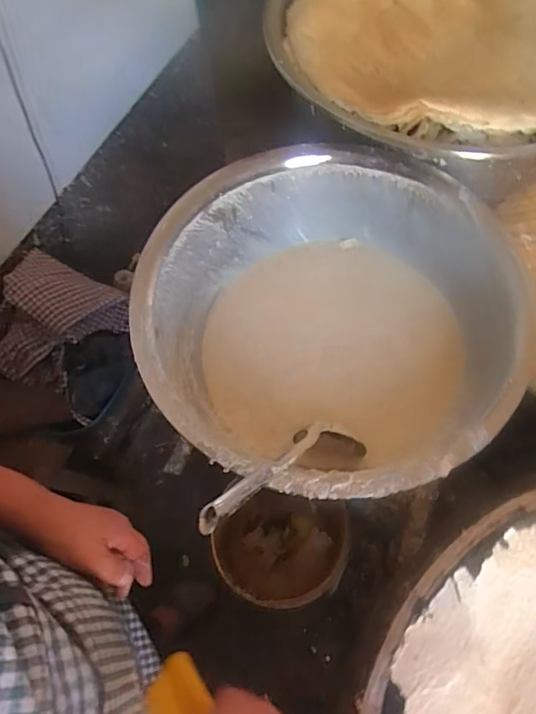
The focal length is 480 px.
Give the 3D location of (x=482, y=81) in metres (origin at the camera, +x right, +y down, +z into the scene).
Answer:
(0.442, -0.563, 0.943)

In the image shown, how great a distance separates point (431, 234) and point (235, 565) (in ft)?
2.494

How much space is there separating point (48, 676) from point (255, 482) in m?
0.257

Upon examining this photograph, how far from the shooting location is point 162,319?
2.358 ft

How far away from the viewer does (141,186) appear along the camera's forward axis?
48.39 inches

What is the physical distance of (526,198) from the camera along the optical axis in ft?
3.015

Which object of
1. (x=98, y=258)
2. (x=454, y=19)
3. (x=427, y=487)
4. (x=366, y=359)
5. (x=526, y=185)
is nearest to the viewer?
(x=427, y=487)

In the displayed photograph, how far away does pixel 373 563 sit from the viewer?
114.6 cm

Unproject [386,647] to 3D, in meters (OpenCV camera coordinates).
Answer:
(0.115, 0.277, 0.444)

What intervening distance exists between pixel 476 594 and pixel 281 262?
0.623 m

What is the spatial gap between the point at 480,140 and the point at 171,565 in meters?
1.089

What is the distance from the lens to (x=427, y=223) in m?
0.809

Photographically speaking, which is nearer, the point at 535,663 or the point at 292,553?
the point at 535,663

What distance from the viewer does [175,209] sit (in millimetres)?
755

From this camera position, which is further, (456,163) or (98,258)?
(98,258)

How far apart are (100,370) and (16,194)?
1.133ft

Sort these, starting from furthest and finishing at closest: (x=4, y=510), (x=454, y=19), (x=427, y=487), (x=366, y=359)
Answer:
(x=454, y=19), (x=366, y=359), (x=427, y=487), (x=4, y=510)

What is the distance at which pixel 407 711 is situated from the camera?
411 mm

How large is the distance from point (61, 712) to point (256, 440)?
1.590 feet

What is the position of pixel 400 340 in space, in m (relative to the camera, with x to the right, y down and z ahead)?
(0.224, -0.028, 0.779)

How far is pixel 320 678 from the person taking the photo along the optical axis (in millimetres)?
1045

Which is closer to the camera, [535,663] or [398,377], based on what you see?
[535,663]

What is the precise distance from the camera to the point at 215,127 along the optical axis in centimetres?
140.9
